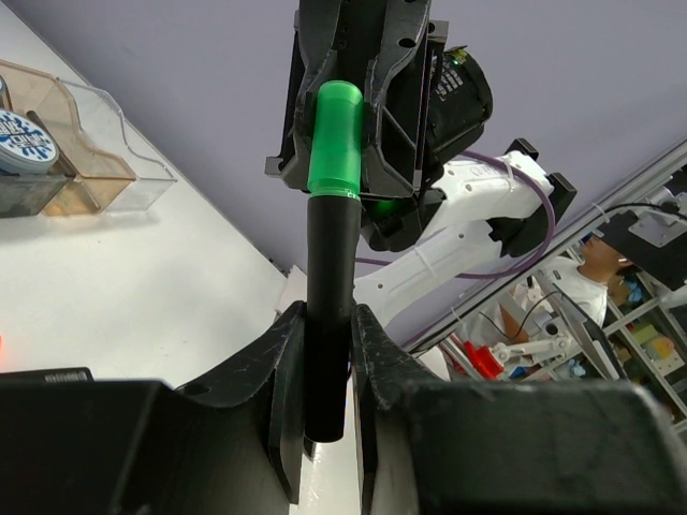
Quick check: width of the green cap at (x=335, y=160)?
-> 14 mm
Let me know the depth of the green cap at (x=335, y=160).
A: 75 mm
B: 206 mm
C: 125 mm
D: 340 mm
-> C
